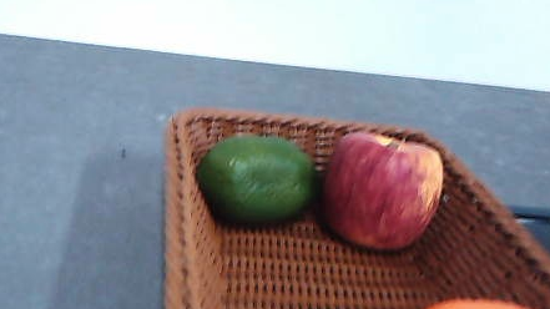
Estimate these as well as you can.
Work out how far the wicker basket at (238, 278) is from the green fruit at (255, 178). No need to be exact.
6 cm

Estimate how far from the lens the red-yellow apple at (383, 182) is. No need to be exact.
The camera is 33 cm from the red-yellow apple at (383, 182).

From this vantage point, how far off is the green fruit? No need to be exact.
35 cm or so.

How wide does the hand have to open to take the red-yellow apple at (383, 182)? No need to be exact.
My estimate is 7 cm.

